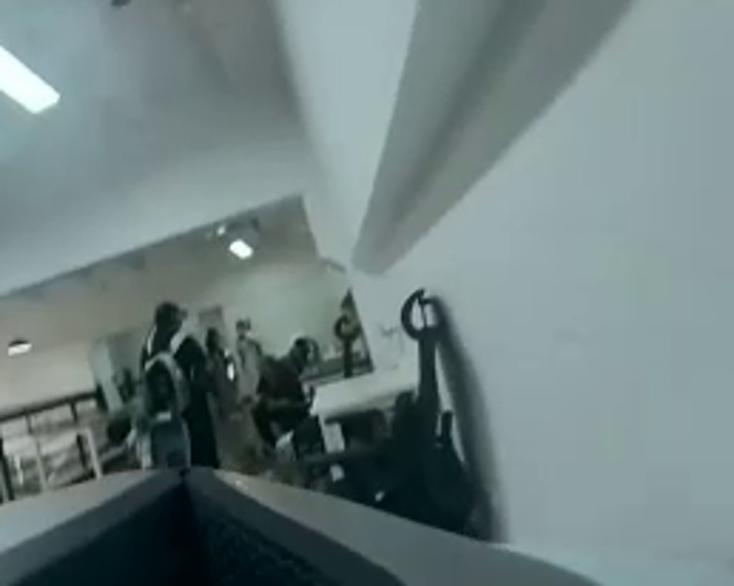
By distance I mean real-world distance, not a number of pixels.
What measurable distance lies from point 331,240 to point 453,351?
172.5cm

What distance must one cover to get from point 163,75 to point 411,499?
308.3 centimetres

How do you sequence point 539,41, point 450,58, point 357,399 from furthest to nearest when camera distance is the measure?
point 357,399 > point 450,58 > point 539,41

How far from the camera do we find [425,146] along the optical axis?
3.682 ft

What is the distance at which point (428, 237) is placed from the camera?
154.9 cm

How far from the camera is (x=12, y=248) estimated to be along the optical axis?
9.903 ft

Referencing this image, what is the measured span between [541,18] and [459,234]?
2.329 feet

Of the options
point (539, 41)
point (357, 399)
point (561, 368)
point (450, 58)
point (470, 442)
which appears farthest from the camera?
point (357, 399)

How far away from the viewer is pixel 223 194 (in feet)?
10.413

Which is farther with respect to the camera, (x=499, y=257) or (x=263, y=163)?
(x=263, y=163)

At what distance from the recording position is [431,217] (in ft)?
4.730

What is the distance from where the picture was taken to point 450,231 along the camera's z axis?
129.6cm

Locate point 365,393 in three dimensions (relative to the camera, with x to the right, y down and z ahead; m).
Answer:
(0.005, 0.500, 2.194)

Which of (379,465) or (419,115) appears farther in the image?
(379,465)

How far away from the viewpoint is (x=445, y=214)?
129.8 centimetres

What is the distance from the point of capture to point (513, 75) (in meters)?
0.692

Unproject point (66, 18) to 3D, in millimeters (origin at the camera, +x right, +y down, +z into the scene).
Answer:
(-1627, -1670, 1814)

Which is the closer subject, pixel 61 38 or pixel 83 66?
pixel 61 38

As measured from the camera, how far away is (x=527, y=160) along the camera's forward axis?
76.6cm

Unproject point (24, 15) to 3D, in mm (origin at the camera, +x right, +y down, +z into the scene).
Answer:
(-1816, -1650, 1634)

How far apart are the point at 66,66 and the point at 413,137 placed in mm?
2611

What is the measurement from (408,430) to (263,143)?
253.8cm

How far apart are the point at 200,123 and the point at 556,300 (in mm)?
3229
